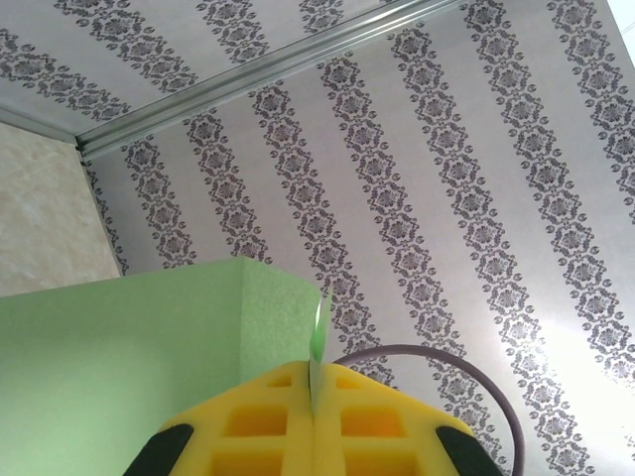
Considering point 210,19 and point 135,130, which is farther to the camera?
point 135,130

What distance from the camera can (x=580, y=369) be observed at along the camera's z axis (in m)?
0.67

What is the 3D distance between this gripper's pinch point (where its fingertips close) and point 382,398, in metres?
0.03

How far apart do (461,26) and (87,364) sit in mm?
764

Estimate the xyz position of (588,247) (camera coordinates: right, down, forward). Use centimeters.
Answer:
(47.6, 1.0, 66.1)

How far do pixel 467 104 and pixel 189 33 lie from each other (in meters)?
0.47

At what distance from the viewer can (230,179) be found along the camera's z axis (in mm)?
729

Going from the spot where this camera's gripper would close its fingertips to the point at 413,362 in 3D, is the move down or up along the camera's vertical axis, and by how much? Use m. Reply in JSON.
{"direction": "down", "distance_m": 0.182}

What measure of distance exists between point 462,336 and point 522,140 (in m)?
0.36

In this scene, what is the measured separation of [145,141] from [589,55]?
0.80 metres

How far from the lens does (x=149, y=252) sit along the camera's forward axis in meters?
0.74

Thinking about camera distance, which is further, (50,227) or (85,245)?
(85,245)

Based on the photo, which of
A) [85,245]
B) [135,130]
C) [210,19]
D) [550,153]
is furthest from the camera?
[135,130]

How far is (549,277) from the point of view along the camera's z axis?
66.9 centimetres

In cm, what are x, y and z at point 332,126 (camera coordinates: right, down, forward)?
(4.0, -20.8, 70.6)

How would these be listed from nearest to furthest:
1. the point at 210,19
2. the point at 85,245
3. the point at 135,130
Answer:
the point at 210,19 → the point at 85,245 → the point at 135,130

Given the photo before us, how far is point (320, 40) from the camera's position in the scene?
685mm

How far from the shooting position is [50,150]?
0.60 m

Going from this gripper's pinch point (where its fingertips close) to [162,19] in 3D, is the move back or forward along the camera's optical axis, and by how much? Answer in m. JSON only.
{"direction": "forward", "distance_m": 0.422}

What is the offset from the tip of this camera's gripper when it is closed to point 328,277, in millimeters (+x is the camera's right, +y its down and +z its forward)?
(32, 31, 616)

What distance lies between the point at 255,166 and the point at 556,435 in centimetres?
71.7

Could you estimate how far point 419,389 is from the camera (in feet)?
2.28

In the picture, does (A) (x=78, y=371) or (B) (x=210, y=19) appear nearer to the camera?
(A) (x=78, y=371)

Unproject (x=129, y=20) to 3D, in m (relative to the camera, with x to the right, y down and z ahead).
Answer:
(-0.232, -0.283, 0.495)

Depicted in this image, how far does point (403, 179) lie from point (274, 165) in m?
0.23

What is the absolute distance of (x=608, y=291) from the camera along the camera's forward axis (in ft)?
2.17

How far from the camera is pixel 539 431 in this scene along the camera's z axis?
0.68 meters
